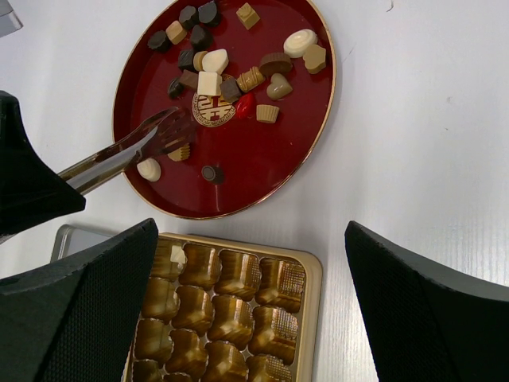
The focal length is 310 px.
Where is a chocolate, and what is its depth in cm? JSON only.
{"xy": [202, 39], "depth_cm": 39.3}
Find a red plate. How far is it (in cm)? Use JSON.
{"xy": [258, 155], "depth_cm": 35.3}
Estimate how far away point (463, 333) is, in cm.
6.5
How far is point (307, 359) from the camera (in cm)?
27.4
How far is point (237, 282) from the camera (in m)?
0.306
